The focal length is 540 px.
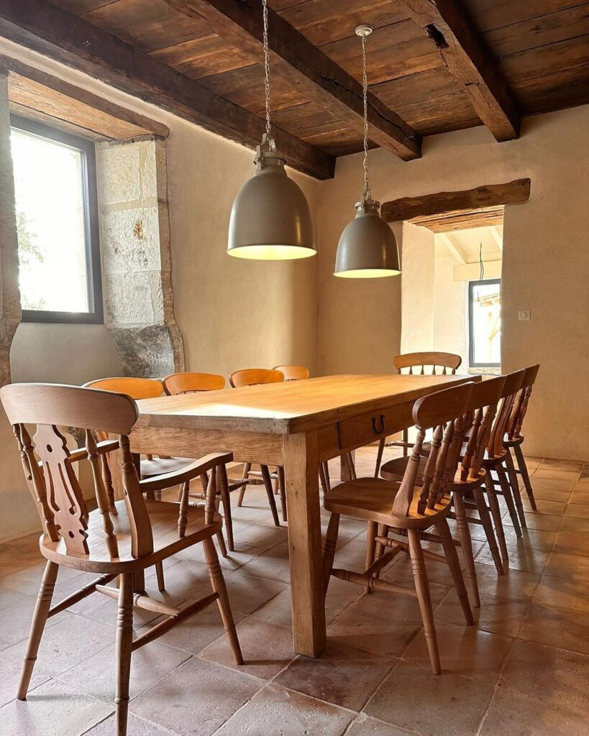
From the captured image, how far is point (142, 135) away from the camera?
3670 mm

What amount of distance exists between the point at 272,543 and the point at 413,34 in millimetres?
3012

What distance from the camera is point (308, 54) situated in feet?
10.8

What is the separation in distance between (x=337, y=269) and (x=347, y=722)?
239cm

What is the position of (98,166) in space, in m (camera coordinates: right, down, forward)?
(-1.36, -1.39, 3.76)

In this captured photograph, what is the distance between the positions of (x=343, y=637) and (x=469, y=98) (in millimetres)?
3483

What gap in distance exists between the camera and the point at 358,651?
1748 millimetres

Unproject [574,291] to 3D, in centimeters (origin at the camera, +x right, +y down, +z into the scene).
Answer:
(227, -62, 440)

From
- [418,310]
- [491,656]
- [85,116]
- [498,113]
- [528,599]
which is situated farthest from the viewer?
[418,310]

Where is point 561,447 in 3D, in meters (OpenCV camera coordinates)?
(2.20, 0.65, 4.47)

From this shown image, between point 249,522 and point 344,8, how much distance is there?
287 centimetres

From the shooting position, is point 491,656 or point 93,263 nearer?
point 491,656

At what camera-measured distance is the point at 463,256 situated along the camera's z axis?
877 centimetres

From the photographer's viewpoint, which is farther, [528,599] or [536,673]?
[528,599]

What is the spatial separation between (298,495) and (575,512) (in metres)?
2.15

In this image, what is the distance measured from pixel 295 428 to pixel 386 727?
32.0 inches

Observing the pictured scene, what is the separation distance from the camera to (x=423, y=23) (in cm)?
275

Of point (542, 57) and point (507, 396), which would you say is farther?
point (542, 57)

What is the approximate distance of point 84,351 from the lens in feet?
11.6

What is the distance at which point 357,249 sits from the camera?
3121mm

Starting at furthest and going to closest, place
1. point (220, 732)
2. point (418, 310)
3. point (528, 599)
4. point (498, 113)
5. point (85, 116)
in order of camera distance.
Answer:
point (418, 310)
point (498, 113)
point (85, 116)
point (528, 599)
point (220, 732)

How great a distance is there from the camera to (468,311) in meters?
8.86

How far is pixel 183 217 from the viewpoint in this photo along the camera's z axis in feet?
12.9
